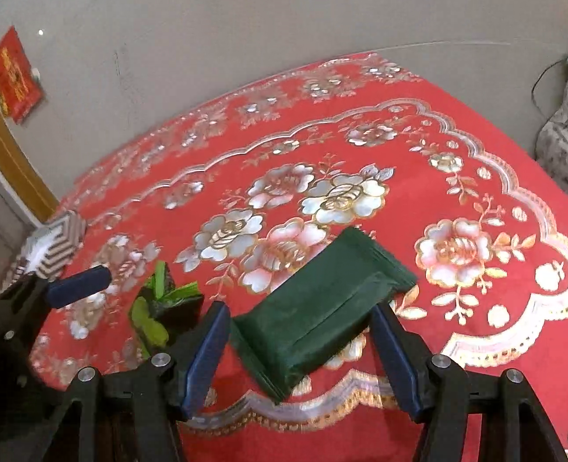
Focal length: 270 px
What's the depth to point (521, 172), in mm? about 145 mm
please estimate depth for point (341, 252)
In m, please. about 0.147 m
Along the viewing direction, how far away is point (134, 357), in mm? about 153 mm
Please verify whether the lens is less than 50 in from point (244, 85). yes
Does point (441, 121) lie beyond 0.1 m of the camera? yes
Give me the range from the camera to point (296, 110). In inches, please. about 12.8 in
